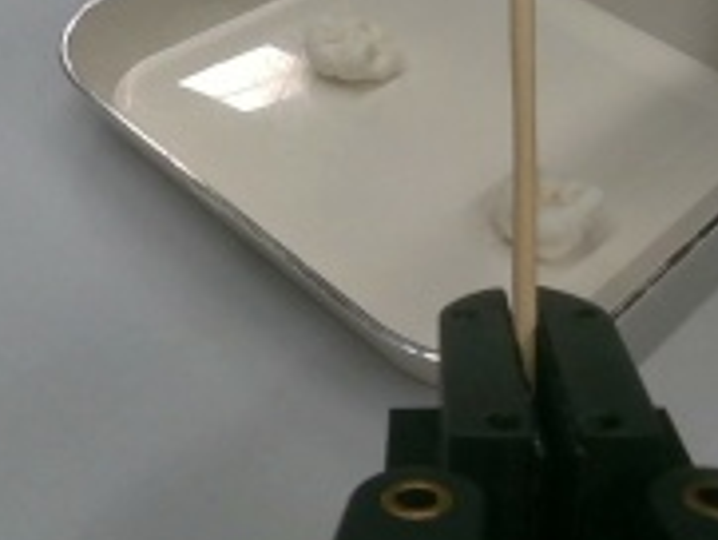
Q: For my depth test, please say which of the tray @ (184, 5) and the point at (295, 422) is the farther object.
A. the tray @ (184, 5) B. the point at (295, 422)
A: A
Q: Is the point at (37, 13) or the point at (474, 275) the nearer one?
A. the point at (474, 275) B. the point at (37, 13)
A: A
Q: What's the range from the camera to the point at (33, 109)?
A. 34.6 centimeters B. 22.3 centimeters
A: B
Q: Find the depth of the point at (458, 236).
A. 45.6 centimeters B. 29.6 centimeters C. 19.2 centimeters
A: C
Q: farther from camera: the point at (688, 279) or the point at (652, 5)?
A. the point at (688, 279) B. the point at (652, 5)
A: B
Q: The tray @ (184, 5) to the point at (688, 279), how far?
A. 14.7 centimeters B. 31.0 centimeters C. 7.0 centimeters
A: A
